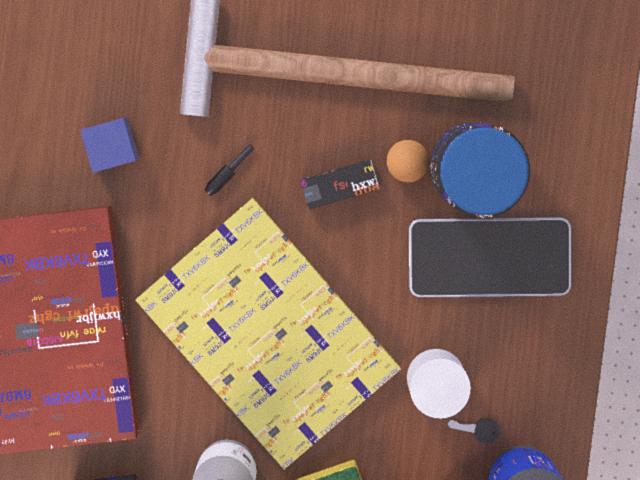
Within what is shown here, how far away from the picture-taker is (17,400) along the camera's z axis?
1.864 m

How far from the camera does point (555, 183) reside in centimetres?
188.4

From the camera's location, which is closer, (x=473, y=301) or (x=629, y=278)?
(x=473, y=301)

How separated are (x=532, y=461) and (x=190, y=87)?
0.468 meters

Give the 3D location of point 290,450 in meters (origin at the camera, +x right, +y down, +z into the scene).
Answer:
(-0.028, 0.200, 1.886)

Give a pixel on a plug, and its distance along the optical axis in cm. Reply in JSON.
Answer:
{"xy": [226, 173], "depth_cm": 187.0}

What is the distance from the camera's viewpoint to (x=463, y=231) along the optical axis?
1.879 metres

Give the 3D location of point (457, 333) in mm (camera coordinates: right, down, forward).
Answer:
(131, 89, 1894)

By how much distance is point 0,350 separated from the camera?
1861 millimetres

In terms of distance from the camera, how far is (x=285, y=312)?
73.89 inches

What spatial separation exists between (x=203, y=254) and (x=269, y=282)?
0.221 ft

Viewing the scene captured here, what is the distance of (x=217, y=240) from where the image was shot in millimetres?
1872

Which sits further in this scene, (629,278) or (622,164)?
(629,278)

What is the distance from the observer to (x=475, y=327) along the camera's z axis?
6.213 ft

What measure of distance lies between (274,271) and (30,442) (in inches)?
11.01

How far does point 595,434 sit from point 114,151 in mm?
1001

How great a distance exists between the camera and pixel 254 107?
1879 mm

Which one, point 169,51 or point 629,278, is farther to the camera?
point 629,278

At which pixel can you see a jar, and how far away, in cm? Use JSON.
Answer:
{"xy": [480, 169], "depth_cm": 174.7}
